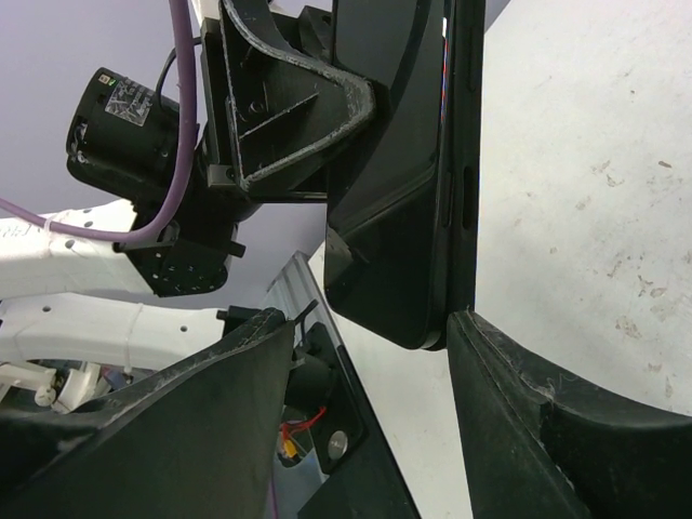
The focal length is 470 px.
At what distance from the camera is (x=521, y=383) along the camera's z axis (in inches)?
3.27

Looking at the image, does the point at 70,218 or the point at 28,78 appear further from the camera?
the point at 28,78

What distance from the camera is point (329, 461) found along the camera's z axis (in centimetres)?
49.9

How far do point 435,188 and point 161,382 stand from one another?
95mm

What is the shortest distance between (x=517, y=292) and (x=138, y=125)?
324mm

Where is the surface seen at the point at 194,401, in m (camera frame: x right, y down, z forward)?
(-0.024, 0.023, 0.077)

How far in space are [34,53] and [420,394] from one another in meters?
0.587

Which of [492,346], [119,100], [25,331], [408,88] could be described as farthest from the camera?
[25,331]

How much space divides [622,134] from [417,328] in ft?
1.178

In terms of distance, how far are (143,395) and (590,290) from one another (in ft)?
1.186

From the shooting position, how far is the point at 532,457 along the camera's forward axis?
0.233 feet

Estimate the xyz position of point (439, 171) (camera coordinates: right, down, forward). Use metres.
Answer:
(0.029, -0.027, 0.143)

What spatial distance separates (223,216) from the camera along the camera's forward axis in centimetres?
32.5

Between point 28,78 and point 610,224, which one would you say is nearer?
point 610,224

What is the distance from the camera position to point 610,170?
1.298 feet

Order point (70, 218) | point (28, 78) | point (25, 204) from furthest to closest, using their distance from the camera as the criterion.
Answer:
1. point (25, 204)
2. point (28, 78)
3. point (70, 218)

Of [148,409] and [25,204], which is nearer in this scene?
[148,409]

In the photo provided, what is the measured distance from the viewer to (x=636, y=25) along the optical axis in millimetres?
447

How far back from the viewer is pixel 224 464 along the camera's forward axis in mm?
87

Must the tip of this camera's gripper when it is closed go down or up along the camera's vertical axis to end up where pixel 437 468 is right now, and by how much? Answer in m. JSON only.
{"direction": "down", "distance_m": 0.161}

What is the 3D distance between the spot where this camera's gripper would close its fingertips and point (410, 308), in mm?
19

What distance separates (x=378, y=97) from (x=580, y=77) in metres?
0.411

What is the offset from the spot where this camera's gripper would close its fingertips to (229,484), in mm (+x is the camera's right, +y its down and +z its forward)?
(-29, 25, -58)

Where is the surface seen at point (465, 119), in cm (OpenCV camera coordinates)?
(3.6, -4.3, 14.0)

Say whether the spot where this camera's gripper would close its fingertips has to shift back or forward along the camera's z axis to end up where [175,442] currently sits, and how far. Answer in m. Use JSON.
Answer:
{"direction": "back", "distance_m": 0.083}

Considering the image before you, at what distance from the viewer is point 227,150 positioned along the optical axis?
0.746 feet

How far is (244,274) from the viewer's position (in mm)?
798
